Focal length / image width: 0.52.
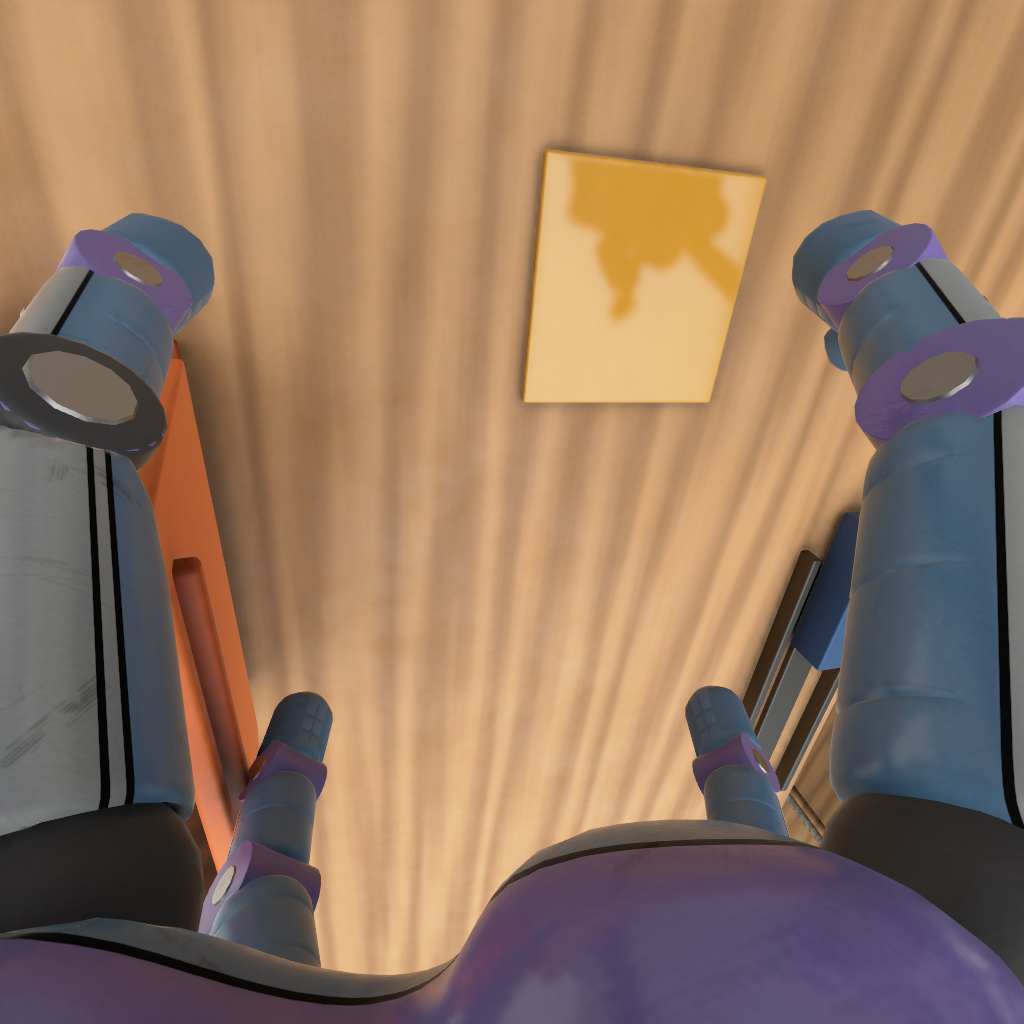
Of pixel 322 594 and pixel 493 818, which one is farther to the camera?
pixel 493 818

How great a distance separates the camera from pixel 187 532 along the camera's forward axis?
0.171 m

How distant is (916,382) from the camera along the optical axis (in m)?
0.076

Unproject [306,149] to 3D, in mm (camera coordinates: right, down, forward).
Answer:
(-87, -154, 235)

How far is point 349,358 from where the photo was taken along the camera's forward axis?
0.281 m

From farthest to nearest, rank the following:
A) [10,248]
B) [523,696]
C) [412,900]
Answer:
[412,900]
[523,696]
[10,248]

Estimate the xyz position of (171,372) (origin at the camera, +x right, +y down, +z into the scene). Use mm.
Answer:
(-130, -53, 211)

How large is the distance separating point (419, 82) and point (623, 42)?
0.093 meters

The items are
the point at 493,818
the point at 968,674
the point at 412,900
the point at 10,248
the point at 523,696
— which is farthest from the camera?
the point at 412,900

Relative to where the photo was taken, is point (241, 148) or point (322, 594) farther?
point (322, 594)

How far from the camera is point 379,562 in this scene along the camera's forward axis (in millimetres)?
343

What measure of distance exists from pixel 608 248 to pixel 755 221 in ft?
0.273

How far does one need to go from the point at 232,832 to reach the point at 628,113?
33.2 cm

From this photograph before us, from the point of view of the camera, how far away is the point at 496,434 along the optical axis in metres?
0.321

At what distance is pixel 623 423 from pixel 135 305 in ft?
0.914

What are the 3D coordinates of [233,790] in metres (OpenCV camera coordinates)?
(-0.089, 0.089, 0.177)

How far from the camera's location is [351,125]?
0.772 ft

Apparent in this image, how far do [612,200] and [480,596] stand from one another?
0.803 ft

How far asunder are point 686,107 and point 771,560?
308 millimetres

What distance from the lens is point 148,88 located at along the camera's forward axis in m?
0.214

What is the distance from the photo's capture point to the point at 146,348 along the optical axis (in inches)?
3.60

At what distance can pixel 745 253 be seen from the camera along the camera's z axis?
0.299 m

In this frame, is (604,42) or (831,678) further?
(831,678)
